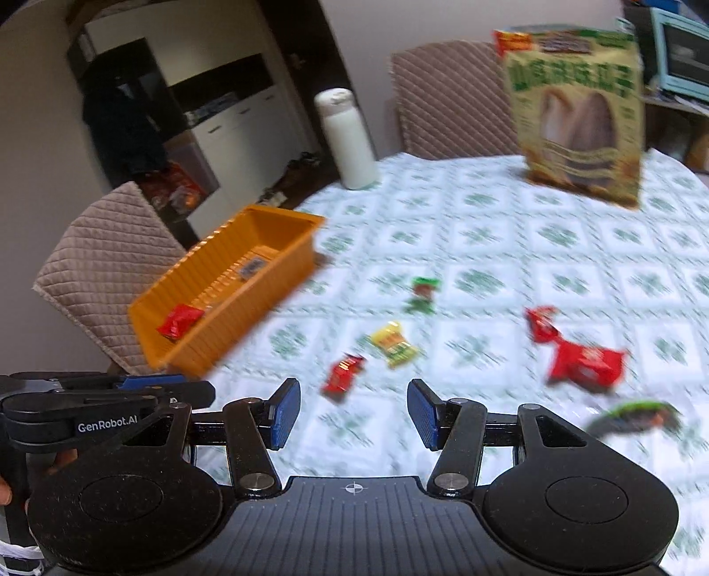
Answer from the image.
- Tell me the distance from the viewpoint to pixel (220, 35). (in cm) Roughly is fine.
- Estimated at 182 cm.
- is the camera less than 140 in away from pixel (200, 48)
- yes
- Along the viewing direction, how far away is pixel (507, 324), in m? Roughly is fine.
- Pixel (507, 324) sits about 0.29 m away.
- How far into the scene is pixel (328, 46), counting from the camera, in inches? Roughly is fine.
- Estimated at 88 in.
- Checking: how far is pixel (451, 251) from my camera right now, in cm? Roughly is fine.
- Around 38 cm.
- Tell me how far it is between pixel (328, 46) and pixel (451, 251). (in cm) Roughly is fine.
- Just about 291 cm.
